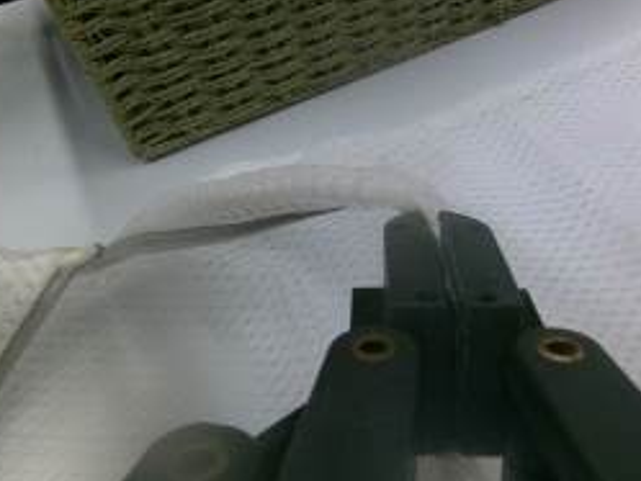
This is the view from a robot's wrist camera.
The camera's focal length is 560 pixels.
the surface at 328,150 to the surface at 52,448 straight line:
18.2 centimetres.
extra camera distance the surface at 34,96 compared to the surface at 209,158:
7.0 centimetres.
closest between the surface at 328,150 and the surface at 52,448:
The surface at 52,448.
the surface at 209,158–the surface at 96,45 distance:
7.8 centimetres.
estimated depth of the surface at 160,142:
31.5 centimetres.
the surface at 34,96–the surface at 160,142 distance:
12.9 centimetres.
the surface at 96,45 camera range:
27.2 centimetres.
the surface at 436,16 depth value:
33.1 centimetres.
